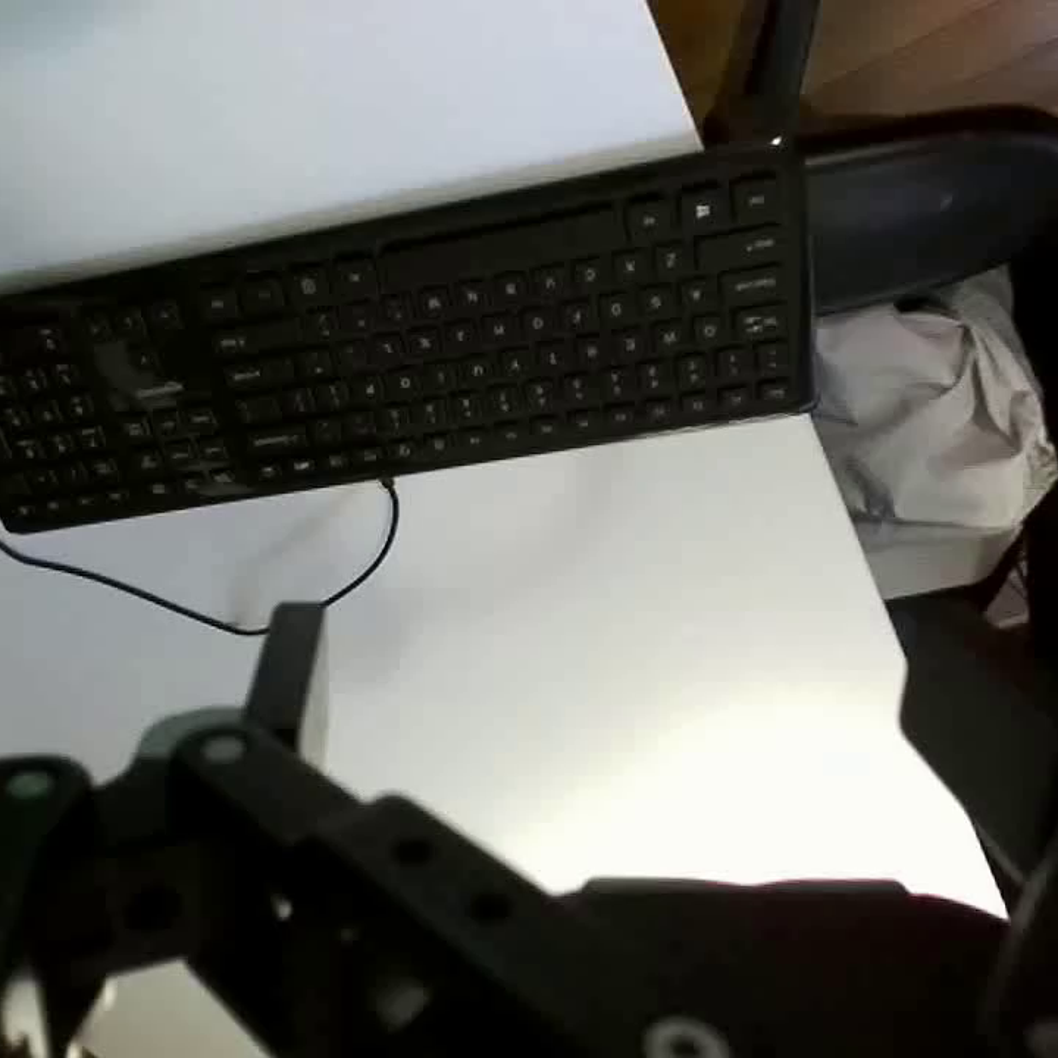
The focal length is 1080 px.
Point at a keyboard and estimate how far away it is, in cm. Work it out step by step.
Position in the image: (572, 313)
Endpoints: (353, 224), (394, 475)
Apparent span = √((394 − 353)² + (475 − 224)²) = 254 px
Actual span ≈ 13.3 cm
Depth = focal length × actual span ÷ apparent span = 1080 × 13.3 ÷ 254 = 56.6 cm
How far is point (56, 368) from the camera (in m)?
0.564
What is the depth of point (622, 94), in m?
0.473
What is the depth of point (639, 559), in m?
0.622
